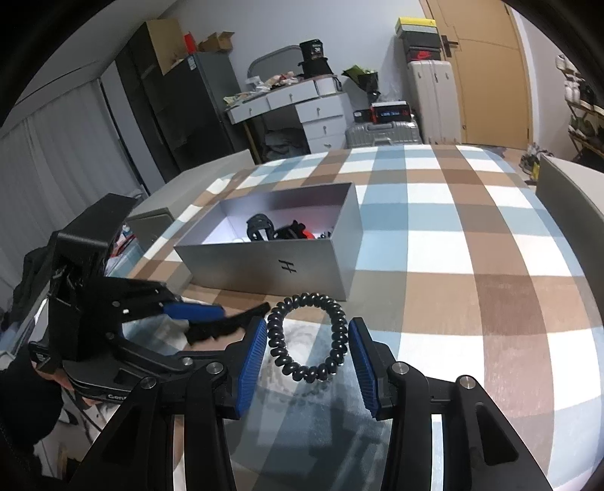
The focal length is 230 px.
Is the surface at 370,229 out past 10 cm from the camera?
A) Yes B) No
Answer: A
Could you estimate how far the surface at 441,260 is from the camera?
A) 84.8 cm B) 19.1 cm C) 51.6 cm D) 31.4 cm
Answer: B
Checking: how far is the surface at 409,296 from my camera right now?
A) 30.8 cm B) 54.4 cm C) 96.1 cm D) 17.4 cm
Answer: D
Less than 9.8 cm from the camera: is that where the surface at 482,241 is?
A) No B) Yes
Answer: A
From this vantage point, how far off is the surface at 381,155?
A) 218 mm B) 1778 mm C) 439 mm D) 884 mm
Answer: C
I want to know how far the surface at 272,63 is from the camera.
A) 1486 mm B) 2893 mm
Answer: A
